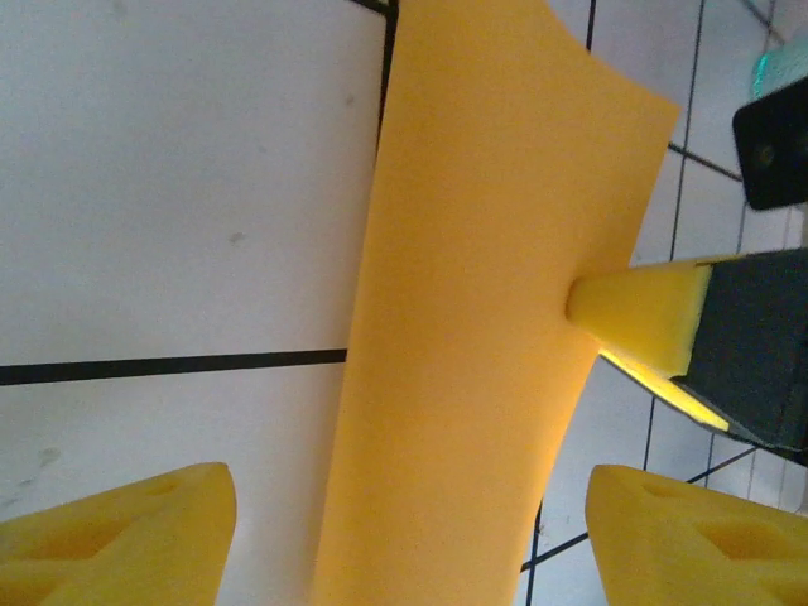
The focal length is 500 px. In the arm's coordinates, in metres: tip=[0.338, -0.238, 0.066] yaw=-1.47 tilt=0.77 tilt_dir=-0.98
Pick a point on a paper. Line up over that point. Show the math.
Paper: at (520, 150)
Going straight down, the gripper lands at: (276, 414)
Gap right in the image ≈ 0.071 m
Gap up in the image ≈ 0.073 m
Image right, in the arm's axes = (cos(yaw), sin(yaw)) = (cos(-1.47), sin(-1.47)) = (0.101, -0.995)
Image up, in the arm's axes = (-sin(yaw), cos(yaw)) = (0.995, 0.101)
Move = gap right * image right + gap up * image up = 0.071 * (0.101, -0.995) + 0.073 * (0.995, 0.101) = (0.080, -0.063) m
Goal = tip + move = (0.338, -0.238) + (0.080, -0.063) = (0.418, -0.301) m
Distance to move = sqrt(0.080^2 + (-0.063)^2) = 0.102 m
Lined up already (within 0.02 m)? 0.102 >= 0.02, so no
